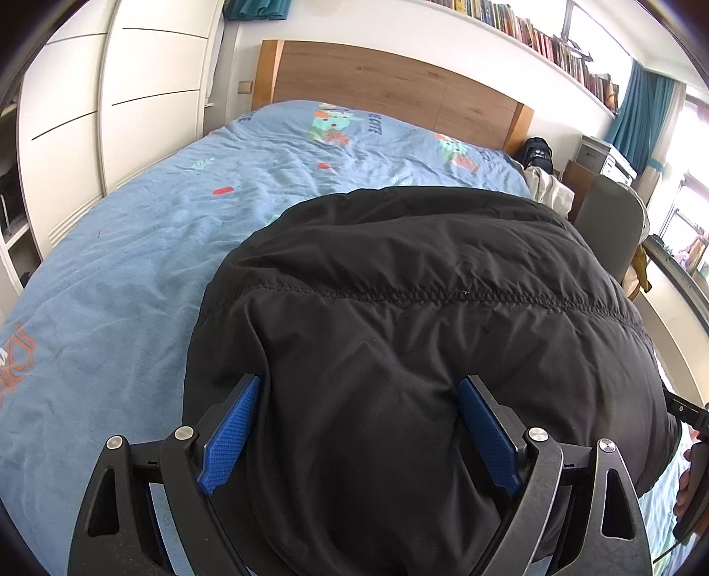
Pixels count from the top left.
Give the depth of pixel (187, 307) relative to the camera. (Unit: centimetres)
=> 23.5cm
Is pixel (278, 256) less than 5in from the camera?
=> Nope
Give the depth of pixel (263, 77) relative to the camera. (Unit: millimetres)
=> 1013mm
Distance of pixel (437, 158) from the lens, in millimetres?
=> 928mm
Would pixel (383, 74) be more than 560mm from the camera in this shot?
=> Yep
